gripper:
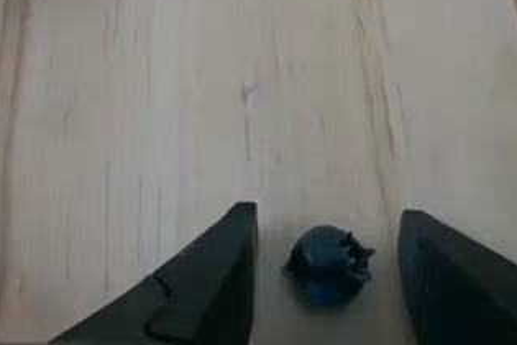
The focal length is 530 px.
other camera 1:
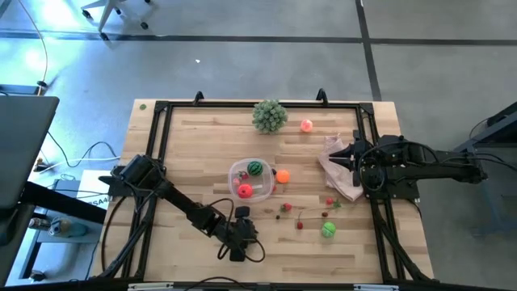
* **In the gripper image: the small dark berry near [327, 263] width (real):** 1.4 centimetres
